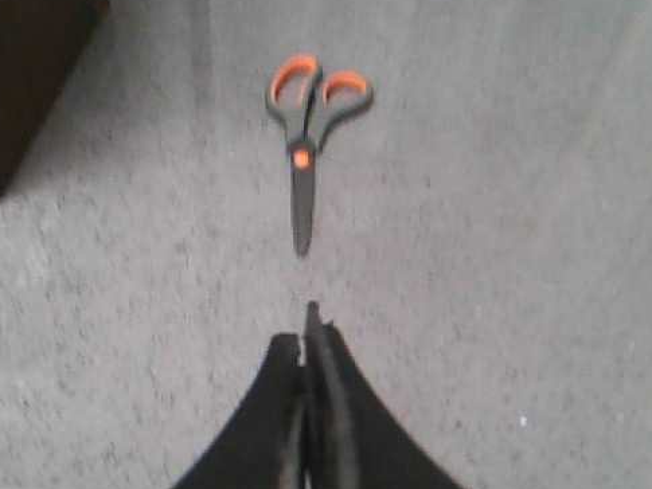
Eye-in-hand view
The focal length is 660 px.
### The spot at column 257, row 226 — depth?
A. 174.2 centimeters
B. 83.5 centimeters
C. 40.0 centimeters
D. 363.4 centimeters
C. 40.0 centimeters

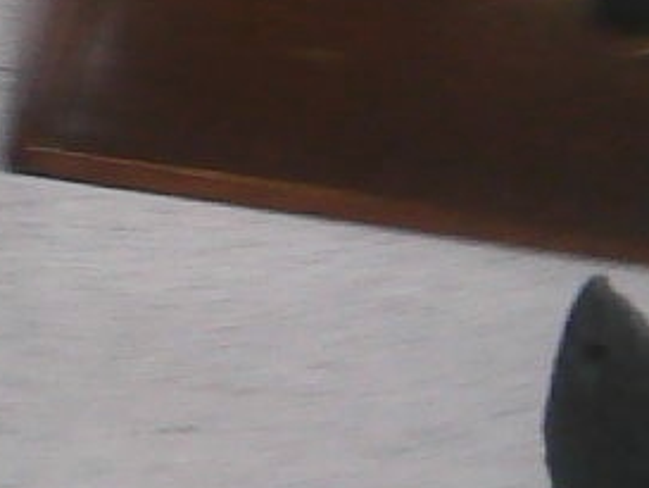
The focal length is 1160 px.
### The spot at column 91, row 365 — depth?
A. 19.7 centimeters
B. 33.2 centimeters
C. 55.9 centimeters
B. 33.2 centimeters

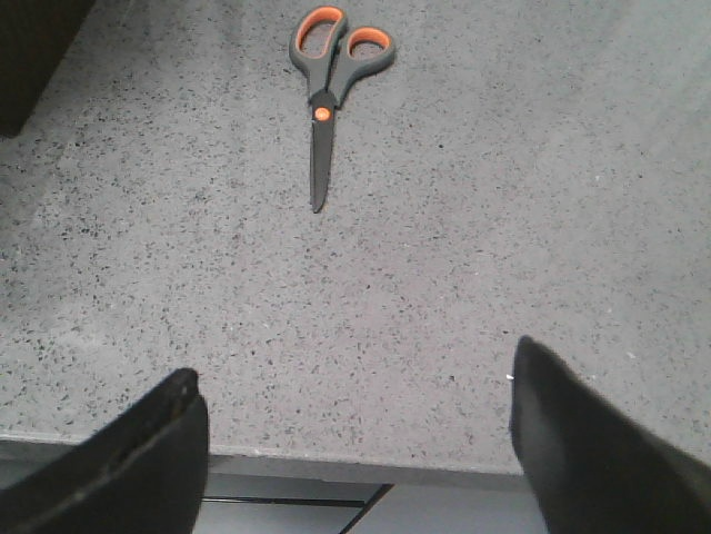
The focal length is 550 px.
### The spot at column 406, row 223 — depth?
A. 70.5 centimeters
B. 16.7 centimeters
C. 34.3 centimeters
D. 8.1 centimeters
C. 34.3 centimeters

